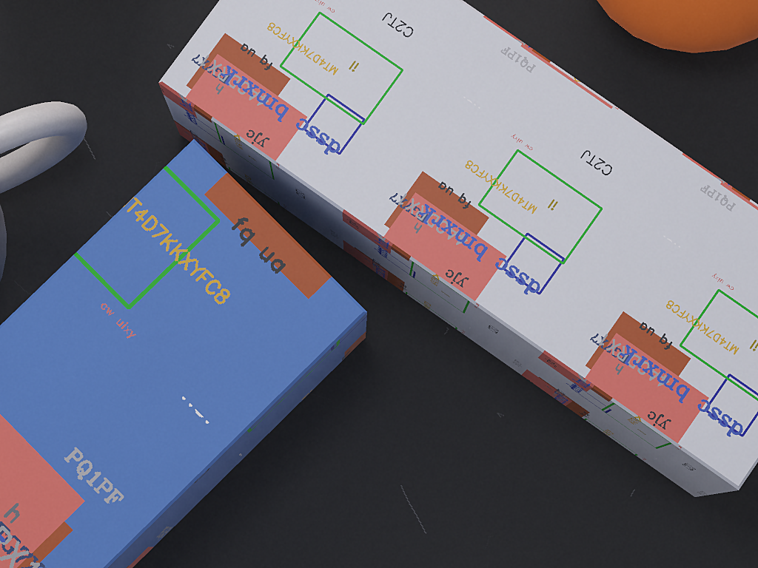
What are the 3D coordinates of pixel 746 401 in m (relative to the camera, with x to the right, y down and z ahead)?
(0.101, 0.032, 0.570)

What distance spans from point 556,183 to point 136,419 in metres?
0.134

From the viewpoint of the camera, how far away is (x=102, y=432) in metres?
0.570

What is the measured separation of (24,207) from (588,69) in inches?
7.23

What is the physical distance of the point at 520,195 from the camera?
1.891 feet

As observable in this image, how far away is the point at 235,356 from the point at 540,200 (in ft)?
0.313

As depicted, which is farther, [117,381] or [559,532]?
[559,532]

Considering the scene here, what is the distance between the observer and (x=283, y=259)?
0.576 meters

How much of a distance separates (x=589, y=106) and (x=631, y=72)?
8.3 centimetres

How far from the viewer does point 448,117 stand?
0.579 m

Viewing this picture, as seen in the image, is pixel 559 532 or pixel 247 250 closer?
pixel 247 250

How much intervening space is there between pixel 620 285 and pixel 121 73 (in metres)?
0.183

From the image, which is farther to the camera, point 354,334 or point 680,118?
point 680,118

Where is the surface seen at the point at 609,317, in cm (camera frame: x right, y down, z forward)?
(6.4, 0.9, 57.2)

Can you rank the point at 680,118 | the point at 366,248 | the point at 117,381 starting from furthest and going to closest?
the point at 680,118, the point at 366,248, the point at 117,381

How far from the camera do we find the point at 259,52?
581 mm

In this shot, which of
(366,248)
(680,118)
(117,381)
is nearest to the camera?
(117,381)

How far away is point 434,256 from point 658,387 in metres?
0.072

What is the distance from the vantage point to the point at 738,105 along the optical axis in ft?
2.155

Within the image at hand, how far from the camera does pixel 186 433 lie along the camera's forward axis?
570mm

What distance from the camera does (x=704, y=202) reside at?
57.7cm

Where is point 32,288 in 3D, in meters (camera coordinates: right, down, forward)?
(-0.108, 0.002, 0.647)

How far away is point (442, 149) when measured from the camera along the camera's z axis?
0.578 metres
